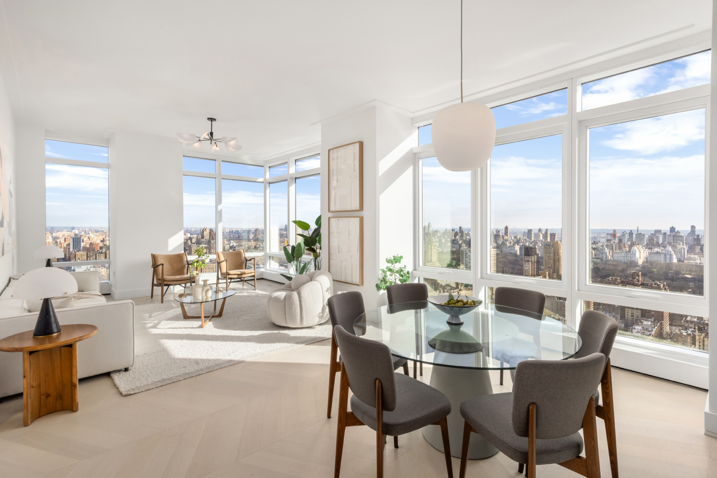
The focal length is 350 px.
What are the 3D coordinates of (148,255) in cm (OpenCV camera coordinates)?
(-379, 30, 625)

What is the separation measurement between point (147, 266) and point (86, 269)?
3.69 ft

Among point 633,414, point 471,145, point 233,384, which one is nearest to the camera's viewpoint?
point 471,145

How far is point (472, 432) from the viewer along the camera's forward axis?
79.1 inches

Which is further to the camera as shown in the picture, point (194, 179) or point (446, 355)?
point (194, 179)

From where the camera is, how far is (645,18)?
2.64 metres

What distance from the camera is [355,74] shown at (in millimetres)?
3646

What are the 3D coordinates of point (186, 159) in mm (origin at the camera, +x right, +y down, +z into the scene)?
(-3576, -1644, 7188)

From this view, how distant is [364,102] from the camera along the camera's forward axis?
14.5 feet

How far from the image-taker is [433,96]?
4.25m

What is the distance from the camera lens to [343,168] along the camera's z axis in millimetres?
4941

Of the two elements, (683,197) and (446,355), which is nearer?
(446,355)

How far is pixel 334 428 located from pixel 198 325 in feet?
9.41

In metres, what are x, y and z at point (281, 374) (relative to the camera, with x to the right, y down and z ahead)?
(-0.69, 1.23, 3.12)

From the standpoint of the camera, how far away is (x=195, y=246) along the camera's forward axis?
720cm

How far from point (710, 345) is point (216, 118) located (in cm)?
582

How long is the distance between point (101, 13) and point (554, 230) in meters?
4.44

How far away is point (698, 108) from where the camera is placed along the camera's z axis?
286 cm

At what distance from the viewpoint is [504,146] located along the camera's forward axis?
13.3ft

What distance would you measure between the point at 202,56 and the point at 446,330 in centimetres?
325

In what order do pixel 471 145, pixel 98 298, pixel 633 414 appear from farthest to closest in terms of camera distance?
pixel 98 298, pixel 633 414, pixel 471 145

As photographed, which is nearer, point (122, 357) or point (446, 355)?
point (446, 355)

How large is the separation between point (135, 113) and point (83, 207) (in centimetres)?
245
